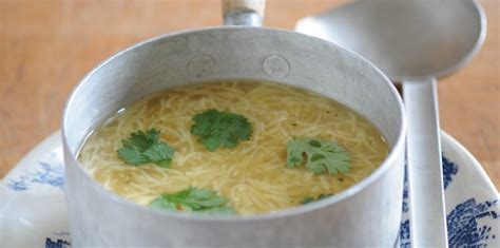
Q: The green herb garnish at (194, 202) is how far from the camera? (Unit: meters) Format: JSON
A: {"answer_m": 0.581}
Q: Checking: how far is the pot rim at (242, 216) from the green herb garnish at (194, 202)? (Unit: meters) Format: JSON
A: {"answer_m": 0.071}
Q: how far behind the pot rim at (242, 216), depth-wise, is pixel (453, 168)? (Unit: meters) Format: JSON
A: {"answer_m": 0.160}
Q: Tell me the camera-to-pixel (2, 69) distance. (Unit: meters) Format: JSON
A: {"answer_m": 0.867}
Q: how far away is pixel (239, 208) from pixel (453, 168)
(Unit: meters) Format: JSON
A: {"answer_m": 0.142}
